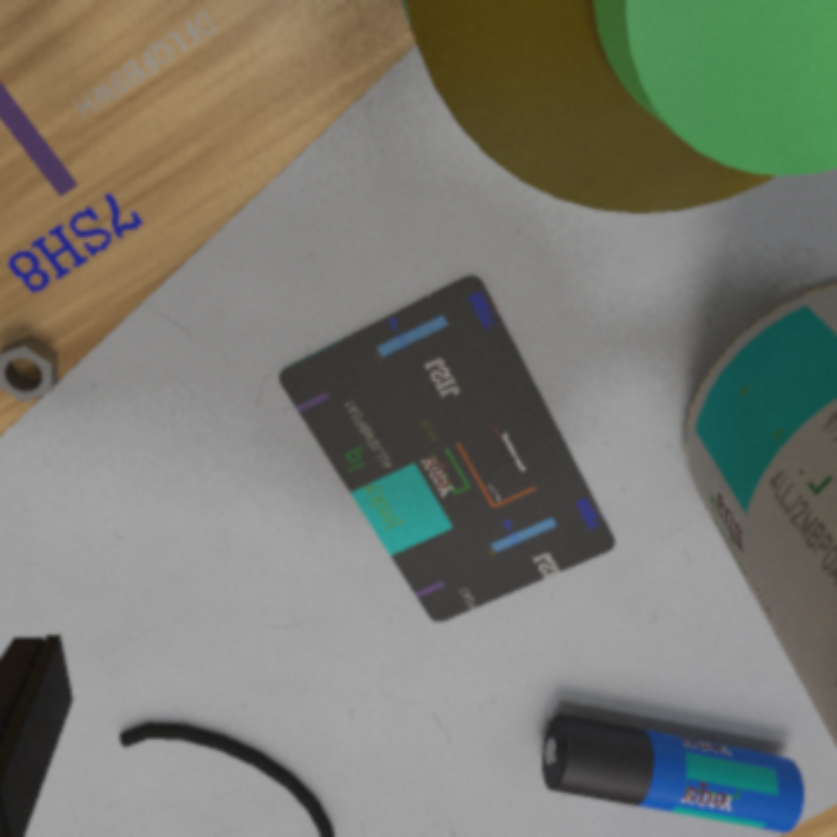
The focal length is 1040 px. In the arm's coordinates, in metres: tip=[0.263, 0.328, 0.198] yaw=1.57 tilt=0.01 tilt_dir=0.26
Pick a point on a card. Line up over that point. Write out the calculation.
Card: pixel (449, 449)
Spot straight below the gripper: (416, 342)
Gap right in the image ≈ 0.009 m
Gap up in the image ≈ -0.030 m
Image right, in the arm's axes = (cos(yaw), sin(yaw)) = (cos(1.57), sin(1.57)) = (0.001, 1.000)
Image up, in the arm's axes = (-sin(yaw), cos(yaw)) = (-1.000, 0.001)
Move = gap right * image right + gap up * image up = 0.009 * (0.001, 1.000) + (-0.030) * (-1.000, 0.001) = (0.030, 0.009) m
Goal = tip + move = (0.263, 0.328) + (0.030, 0.009) = (0.293, 0.337) m
Length of the move = sqrt(0.030^2 + 0.009^2) = 0.031 m
Already lined up (within 0.02 m)? 0.031 >= 0.02, so no
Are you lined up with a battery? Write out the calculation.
Battery: pixel (673, 773)
Spot straight below the gripper: (416, 342)
Gap right in the image ≈ 0.070 m
Gap up in the image ≈ -0.123 m
Image right, in the arm's axes = (cos(yaw), sin(yaw)) = (cos(1.57), sin(1.57)) = (0.001, 1.000)
Image up, in the arm's axes = (-sin(yaw), cos(yaw)) = (-1.000, 0.001)
Move = gap right * image right + gap up * image up = 0.070 * (0.001, 1.000) + (-0.123) * (-1.000, 0.001) = (0.123, 0.070) m
Goal = tip + move = (0.263, 0.328) + (0.123, 0.070) = (0.386, 0.398) m
Length of the move = sqrt(0.123^2 + 0.070^2) = 0.142 m
Lined up (within 0.02 m)? 0.142 >= 0.02, so no
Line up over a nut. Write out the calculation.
Nut: pixel (19, 382)
Spot straight below the gripper: (416, 342)
Gap right in the image ≈ -0.094 m
Gap up in the image ≈ -0.008 m
Image right, in the arm's axes = (cos(yaw), sin(yaw)) = (cos(1.57), sin(1.57)) = (0.001, 1.000)
Image up, in the arm's axes = (-sin(yaw), cos(yaw)) = (-1.000, 0.001)
Move = gap right * image right + gap up * image up = -0.094 * (0.001, 1.000) + (-0.008) * (-1.000, 0.001) = (0.008, -0.094) m
Goal = tip + move = (0.263, 0.328) + (0.008, -0.094) = (0.271, 0.234) m
Length of the move = sqrt(0.008^2 + (-0.094)^2) = 0.094 m
Already lined up (within 0.02 m)? 0.094 >= 0.02, so no
